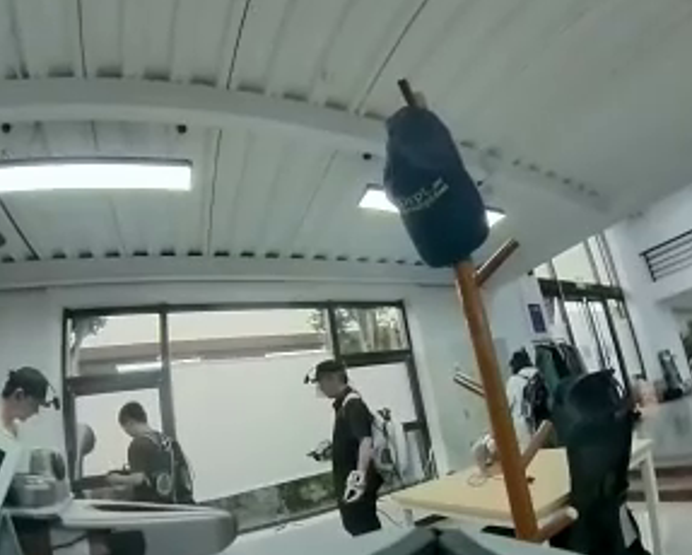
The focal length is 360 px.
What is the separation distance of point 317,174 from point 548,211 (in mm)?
2263

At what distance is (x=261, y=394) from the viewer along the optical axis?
352.0 cm

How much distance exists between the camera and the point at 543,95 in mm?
2012

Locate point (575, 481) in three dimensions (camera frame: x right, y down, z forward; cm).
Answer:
(68.9, 62.3, 85.5)

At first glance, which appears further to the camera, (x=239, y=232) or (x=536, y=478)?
(x=239, y=232)

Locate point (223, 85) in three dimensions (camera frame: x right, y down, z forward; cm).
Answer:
(-65.2, -98.0, 187.6)

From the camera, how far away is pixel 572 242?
341.7cm

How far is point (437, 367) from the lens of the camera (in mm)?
3864

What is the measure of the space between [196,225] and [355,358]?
2.022 metres

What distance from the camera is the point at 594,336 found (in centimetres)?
440.4

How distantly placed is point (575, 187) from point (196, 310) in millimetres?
3764

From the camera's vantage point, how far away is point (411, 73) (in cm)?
190.2

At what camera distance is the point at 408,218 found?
544 mm

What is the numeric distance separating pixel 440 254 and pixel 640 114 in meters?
2.733

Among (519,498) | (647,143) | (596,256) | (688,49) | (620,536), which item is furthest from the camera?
(596,256)

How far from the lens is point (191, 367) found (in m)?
3.417

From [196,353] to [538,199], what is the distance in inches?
134.64

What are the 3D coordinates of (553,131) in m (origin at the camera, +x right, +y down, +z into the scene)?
(1.404, -1.112, 2.309)

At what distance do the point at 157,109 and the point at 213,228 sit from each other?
1409mm

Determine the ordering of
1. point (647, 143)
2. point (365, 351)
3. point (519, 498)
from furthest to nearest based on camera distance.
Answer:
point (365, 351) → point (647, 143) → point (519, 498)

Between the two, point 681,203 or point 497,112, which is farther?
point 681,203

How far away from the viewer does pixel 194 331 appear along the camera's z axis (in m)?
3.558

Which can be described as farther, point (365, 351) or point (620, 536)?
point (365, 351)
